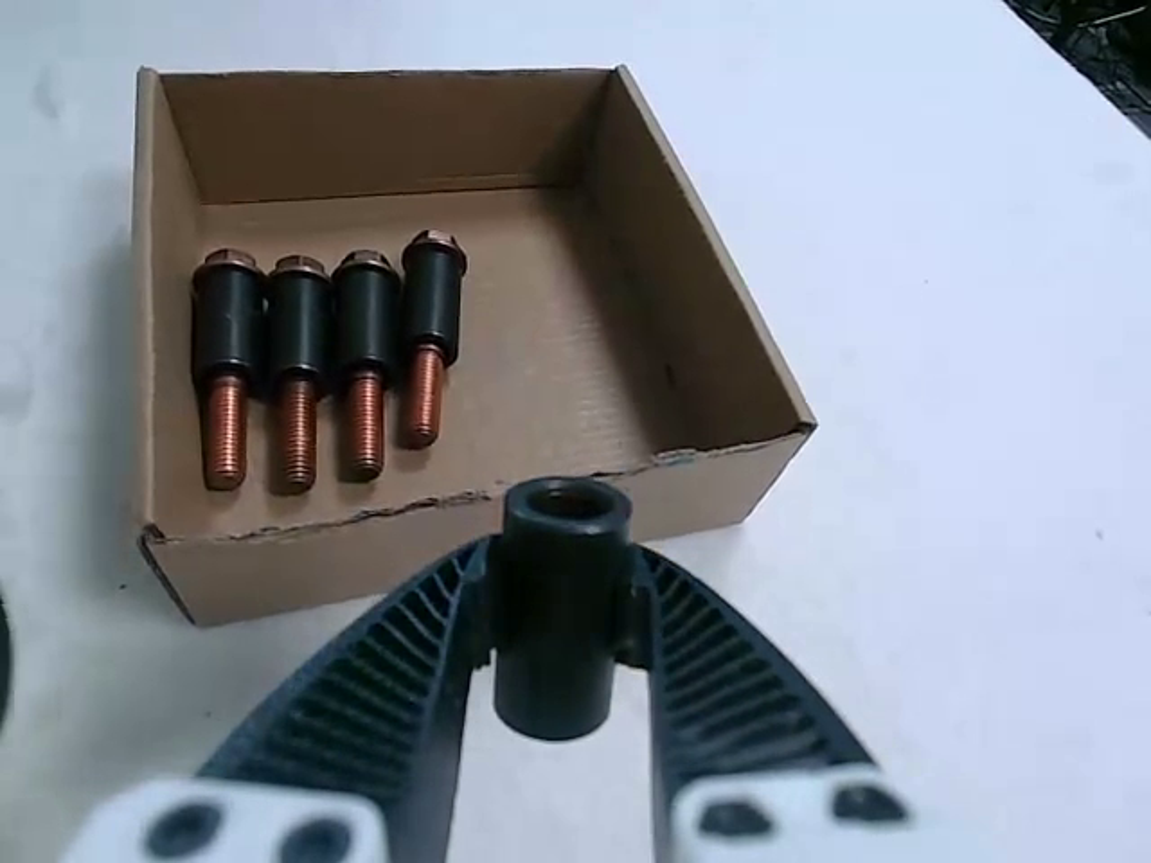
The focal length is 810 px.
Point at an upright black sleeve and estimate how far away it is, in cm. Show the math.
Location: (562, 622)
Edge pixels: (565, 479), (565, 739)
Span in the image = 739 - 479 = 260 px
True span ≈ 4.2 cm
Depth = focal length * true span / span in the image = 810 * 4.2 / 260 = 13.1 cm
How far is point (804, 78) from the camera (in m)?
0.383
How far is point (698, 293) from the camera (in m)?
0.239
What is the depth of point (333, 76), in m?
0.245
